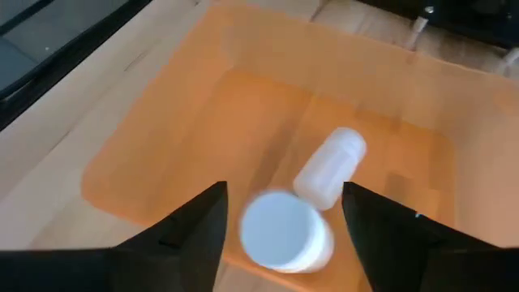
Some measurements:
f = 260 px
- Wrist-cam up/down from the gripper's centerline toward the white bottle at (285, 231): down
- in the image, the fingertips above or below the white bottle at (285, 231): above
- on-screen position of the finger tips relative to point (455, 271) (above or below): above
